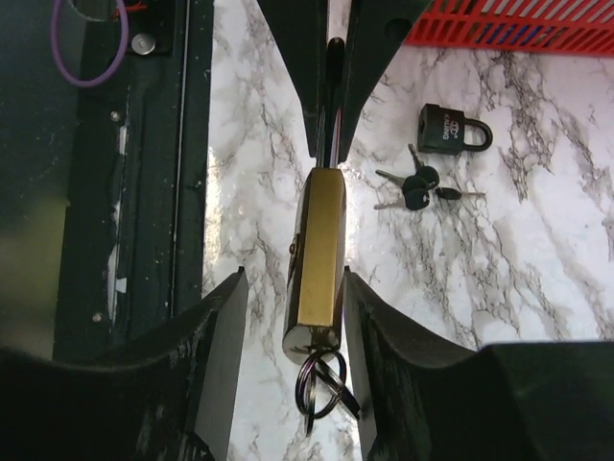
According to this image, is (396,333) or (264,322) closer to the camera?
(396,333)

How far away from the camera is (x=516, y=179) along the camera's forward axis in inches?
17.93

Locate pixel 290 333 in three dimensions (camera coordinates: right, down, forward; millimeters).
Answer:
(-5, 25, 95)

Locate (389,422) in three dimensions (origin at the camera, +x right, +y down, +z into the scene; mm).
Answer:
(16, 37, 73)

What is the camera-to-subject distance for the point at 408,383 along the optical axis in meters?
0.057

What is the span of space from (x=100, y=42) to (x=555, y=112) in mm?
590

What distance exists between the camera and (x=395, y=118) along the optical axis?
46.8cm

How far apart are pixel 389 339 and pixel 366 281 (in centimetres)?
35.1

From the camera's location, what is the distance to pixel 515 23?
0.433 m

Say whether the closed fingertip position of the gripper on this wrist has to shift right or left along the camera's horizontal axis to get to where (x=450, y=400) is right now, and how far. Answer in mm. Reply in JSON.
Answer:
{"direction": "right", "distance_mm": 24}

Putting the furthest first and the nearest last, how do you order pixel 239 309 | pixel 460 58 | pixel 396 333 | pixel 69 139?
pixel 460 58
pixel 69 139
pixel 239 309
pixel 396 333

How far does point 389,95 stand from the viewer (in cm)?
47.4

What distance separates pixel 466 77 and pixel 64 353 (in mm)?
579

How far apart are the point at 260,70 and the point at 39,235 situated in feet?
1.080

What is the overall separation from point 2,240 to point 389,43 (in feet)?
1.628

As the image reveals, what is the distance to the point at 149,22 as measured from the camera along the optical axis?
0.481 meters

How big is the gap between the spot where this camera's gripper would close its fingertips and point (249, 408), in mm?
306

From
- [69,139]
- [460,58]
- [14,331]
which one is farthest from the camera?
[460,58]

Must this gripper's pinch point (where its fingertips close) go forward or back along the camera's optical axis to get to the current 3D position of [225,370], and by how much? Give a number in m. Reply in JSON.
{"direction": "back", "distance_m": 0.036}

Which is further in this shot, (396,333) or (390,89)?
(390,89)

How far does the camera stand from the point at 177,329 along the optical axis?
9.1 centimetres

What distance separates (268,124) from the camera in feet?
1.520

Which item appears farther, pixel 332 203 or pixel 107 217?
pixel 107 217

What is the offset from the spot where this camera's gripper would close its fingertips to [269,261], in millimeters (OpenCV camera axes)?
(-40, 14, 282)

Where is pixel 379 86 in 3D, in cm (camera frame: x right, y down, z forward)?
(8.9, -18.4, 47.6)

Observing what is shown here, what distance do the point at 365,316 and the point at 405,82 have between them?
447 mm

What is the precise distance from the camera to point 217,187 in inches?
17.57
